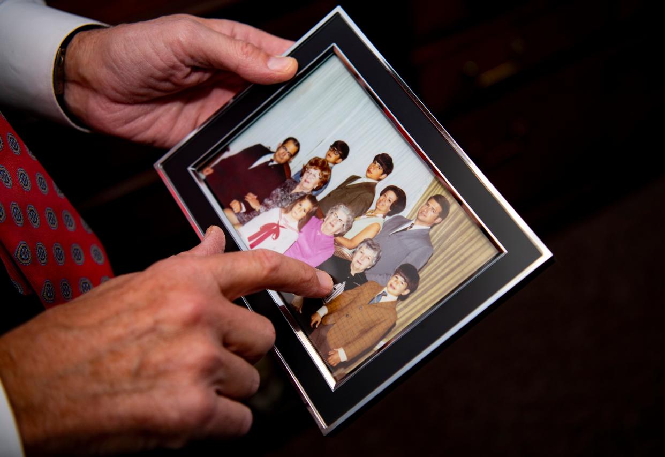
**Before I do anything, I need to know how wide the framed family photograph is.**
Looks like 0.195 m.

